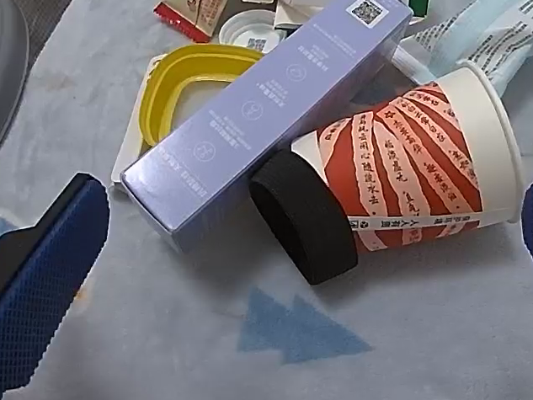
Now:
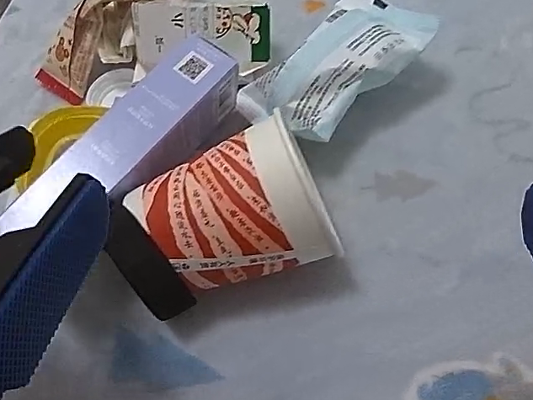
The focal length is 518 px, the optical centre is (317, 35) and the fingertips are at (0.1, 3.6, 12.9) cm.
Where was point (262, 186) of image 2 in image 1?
[465, 140]
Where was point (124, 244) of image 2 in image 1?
[299, 197]
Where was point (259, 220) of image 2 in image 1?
[457, 176]
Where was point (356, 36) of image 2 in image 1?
[527, 0]
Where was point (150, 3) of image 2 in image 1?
out of view
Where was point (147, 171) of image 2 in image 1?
[316, 118]
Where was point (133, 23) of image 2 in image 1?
out of view
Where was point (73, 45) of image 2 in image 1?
out of view
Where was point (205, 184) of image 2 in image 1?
[399, 134]
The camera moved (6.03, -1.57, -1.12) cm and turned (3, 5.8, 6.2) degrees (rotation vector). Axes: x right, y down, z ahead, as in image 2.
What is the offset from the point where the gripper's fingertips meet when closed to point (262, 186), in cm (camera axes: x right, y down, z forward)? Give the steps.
Same point in image 1: (465, 140)
Lens distortion: small
With the camera's turn undone = (465, 140) rotated by (-3, -5.8, -6.2) degrees = (423, 152)
Shift in x = 423 - 262 = 161 px
Pixels from centre = 423 - 317 = 106 px
Depth = (focal length * move right - pixels from centre * move ahead) / shift = (518 * 6.03 - 106 * (-1.12)) / 161 = (3123.54 - (-118.72)) / 161 = 3242.26 / 161 = 20.1 cm
Right of the camera ~ -2.2 cm
Down from the camera ~ 6.1 cm
Offset = (right, down, depth) - fingertips = (-2.2, 6.1, 20.1) - (0.1, 3.6, 12.9) = (-2.3, 2.5, 7.2) cm
Between the fingers? no
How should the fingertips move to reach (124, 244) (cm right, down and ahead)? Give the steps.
Same point in image 1: (299, 197)
Lens distortion: too large to triangulate
Estimated depth ~ 18.7 cm
Right of the camera ~ -7.8 cm
Down from the camera ~ 8.5 cm
Offset = (right, down, depth) - fingertips = (-7.8, 8.5, 18.7) - (0.1, 3.6, 12.9) = (-7.9, 4.9, 5.8) cm
Between the fingers? no
